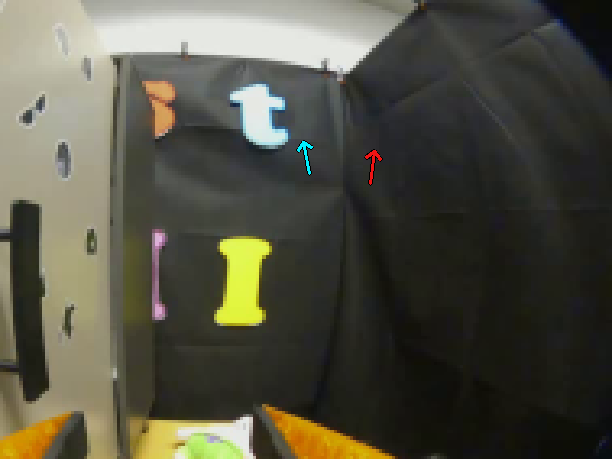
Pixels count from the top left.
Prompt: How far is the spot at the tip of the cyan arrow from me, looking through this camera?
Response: 108.0 cm

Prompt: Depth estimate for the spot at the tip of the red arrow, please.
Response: 99.4 cm

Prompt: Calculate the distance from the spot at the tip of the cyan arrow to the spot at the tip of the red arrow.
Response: 23.9 cm

